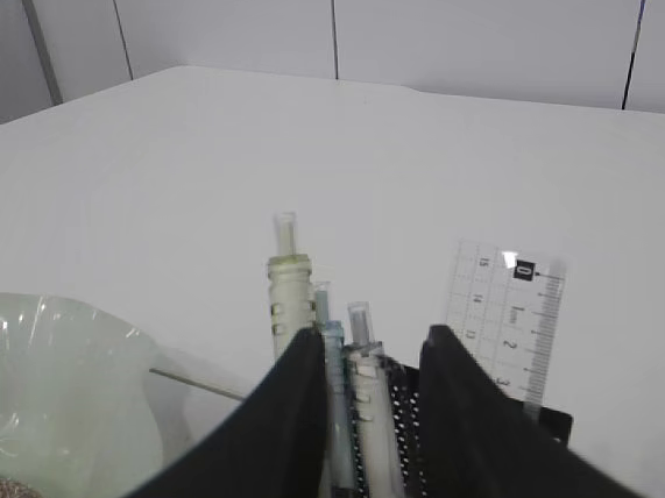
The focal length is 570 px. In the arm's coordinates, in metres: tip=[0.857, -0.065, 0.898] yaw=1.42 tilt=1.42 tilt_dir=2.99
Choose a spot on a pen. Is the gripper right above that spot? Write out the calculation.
Pen: at (376, 415)
Where the gripper would land: (372, 489)
Offset right in the image ≈ 0.001 m
Offset up in the image ≈ 0.012 m
Image right, in the arm's axes = (cos(yaw), sin(yaw)) = (cos(1.42), sin(1.42)) = (0.150, 0.989)
Image up, in the arm's axes = (-sin(yaw), cos(yaw)) = (-0.989, 0.150)
Move = offset right × image right + offset up × image up = 0.001 × (0.150, 0.989) + 0.012 × (-0.989, 0.150) = (-0.012, 0.003) m
New position = tip + move = (0.857, -0.065) + (-0.012, 0.003) = (0.845, -0.062) m
Distance to move = √((-0.012)² + 0.003²) = 0.012 m
Lined up (within 0.02 m)? 0.012 < 0.02, so yes
